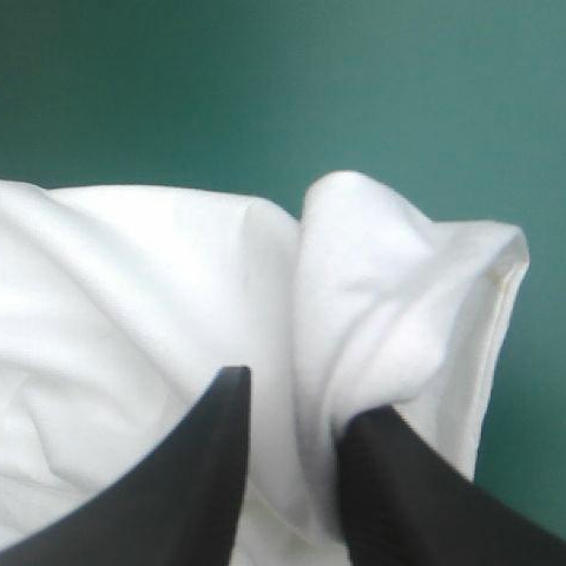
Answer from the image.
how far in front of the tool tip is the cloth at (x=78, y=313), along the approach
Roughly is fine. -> Still 7 cm.
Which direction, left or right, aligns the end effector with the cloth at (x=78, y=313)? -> Should be left.
